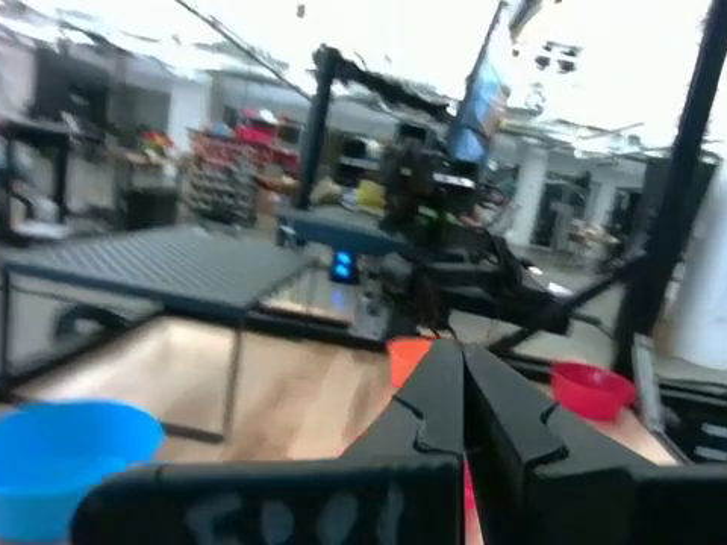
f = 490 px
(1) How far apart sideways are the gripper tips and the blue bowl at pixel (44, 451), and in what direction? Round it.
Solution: 0.29 m left
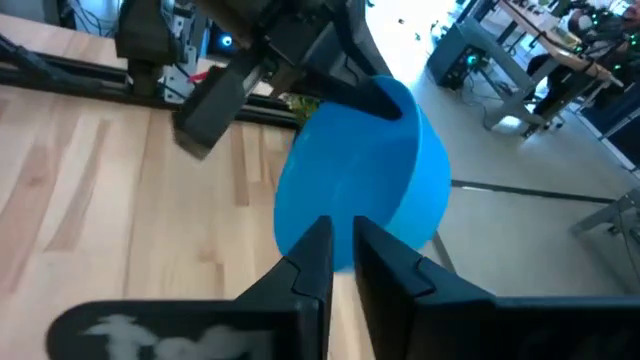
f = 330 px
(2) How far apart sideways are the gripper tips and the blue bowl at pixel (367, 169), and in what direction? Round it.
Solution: 0.02 m right
